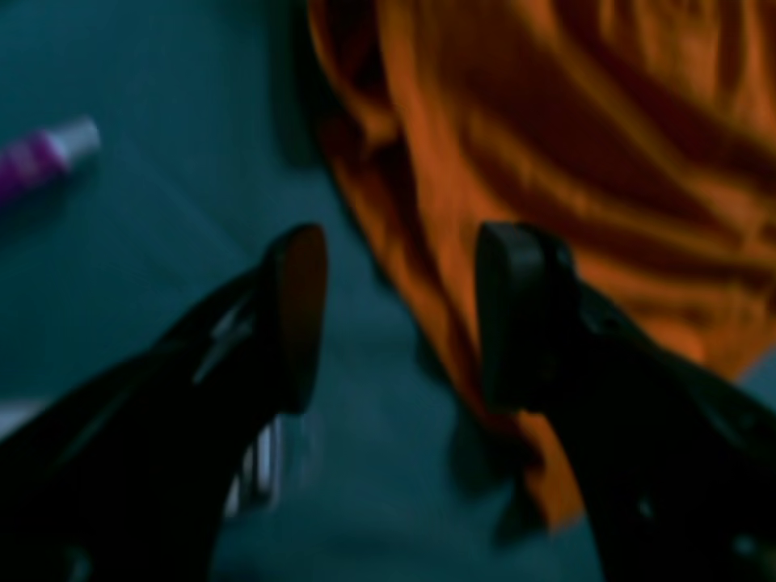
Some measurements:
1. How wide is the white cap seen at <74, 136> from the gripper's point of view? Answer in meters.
0.021 m.
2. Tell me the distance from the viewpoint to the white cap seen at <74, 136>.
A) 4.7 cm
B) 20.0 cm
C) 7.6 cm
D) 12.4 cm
B
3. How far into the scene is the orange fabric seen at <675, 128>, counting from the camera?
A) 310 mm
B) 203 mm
A
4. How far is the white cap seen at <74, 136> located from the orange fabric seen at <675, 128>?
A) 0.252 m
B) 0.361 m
B
